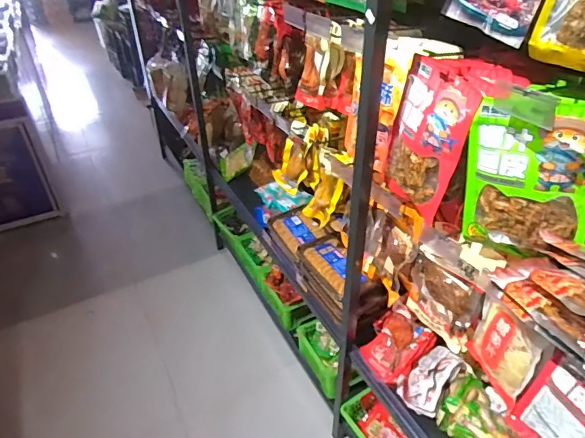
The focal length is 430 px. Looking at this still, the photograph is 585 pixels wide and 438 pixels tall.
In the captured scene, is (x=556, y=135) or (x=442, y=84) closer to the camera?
(x=556, y=135)

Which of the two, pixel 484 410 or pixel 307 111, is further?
pixel 307 111

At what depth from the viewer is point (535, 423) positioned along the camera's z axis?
76.9cm

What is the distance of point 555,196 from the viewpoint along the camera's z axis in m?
0.643

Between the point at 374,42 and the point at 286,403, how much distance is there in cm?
151.9

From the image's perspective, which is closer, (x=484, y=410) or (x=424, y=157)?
(x=424, y=157)

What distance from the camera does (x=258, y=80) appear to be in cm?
157.6

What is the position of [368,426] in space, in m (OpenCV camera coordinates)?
(0.244, 0.670, 1.387)

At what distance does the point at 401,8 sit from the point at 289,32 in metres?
0.331

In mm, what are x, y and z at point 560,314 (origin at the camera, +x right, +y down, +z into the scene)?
(370, 132, 588)

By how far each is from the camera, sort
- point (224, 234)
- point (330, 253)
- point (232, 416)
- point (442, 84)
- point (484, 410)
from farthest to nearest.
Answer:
point (224, 234)
point (232, 416)
point (330, 253)
point (484, 410)
point (442, 84)

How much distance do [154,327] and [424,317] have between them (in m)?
1.562

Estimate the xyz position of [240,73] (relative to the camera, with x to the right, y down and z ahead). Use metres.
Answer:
(-0.199, -0.561, 1.666)

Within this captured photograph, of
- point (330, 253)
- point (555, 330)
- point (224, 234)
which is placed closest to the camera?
point (555, 330)

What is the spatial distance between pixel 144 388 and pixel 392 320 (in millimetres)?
1293

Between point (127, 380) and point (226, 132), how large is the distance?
1.267m

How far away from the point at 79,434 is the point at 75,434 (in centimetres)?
1.9

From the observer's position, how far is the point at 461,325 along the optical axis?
3.047 feet

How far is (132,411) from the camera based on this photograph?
6.179 feet

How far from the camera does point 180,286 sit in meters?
2.310

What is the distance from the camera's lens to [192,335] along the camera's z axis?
2147 mm

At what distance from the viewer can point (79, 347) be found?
7.126 feet

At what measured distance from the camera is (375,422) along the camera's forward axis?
1.371 meters
